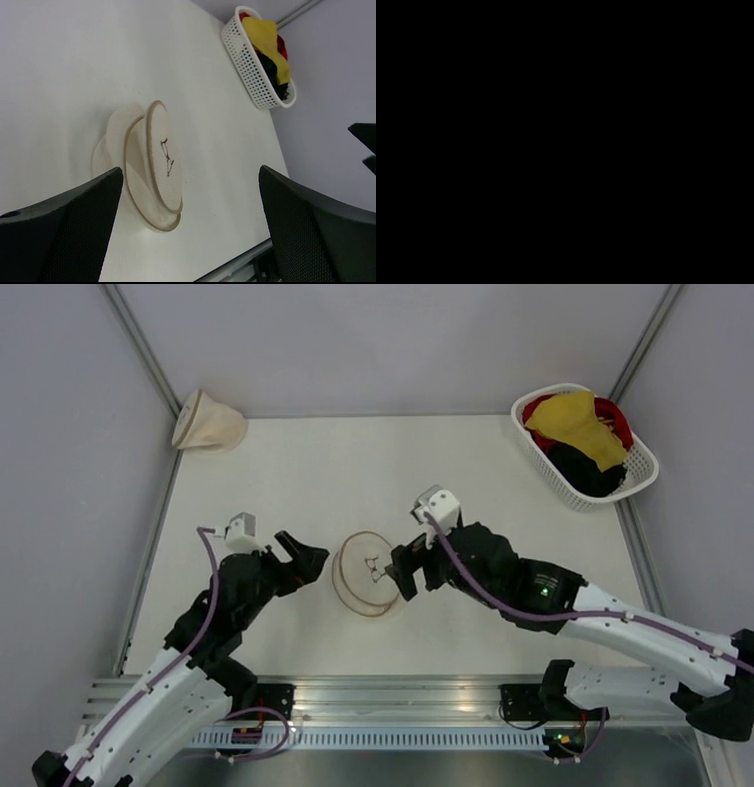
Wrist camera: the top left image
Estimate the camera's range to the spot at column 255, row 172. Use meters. approximately 0.639 m
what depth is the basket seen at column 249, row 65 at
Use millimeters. approximately 701 mm
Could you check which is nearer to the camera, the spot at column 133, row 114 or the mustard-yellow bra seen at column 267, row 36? the spot at column 133, row 114
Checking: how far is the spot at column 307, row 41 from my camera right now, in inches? approximately 32.3 in
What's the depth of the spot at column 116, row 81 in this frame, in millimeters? approximately 404 mm
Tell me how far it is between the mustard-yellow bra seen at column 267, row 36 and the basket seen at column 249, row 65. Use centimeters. approximately 14.7 cm
